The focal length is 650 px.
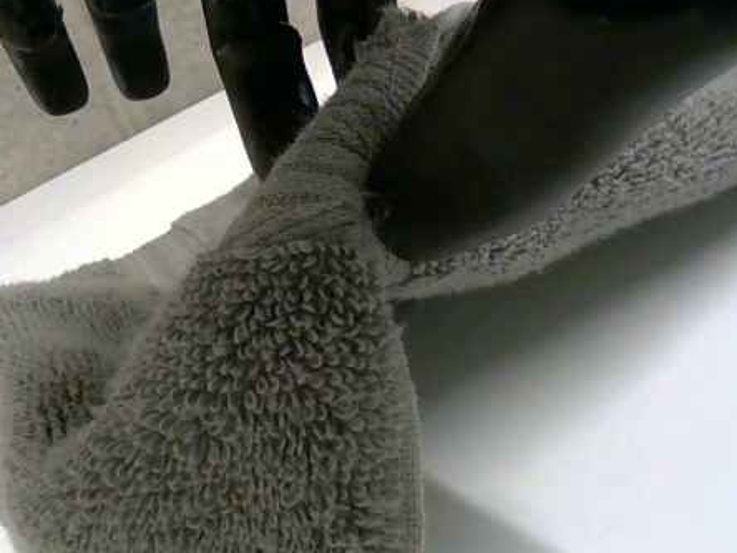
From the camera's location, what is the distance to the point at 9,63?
0.58 metres

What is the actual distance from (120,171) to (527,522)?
50.1 cm

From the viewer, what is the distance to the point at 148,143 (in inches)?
25.19

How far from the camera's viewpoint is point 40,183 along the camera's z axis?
2.031 ft

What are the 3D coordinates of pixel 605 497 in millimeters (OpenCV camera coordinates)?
(79, 74, 222)

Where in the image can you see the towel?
[251, 457]

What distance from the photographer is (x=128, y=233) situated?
1.573ft

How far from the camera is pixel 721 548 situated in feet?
0.66

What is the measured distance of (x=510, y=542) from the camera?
219 millimetres

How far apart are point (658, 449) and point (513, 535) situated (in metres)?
0.06

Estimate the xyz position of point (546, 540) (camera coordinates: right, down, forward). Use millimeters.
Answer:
(59, 87, 217)

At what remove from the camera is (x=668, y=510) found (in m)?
0.21

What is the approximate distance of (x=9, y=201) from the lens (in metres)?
0.60

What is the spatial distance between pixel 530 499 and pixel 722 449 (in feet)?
0.22
